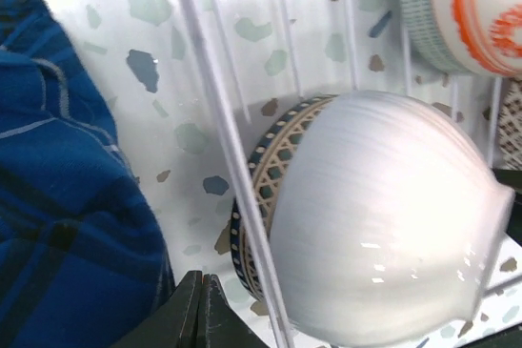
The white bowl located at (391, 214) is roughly 3.1 in across.
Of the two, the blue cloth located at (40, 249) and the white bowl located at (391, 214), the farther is the white bowl.
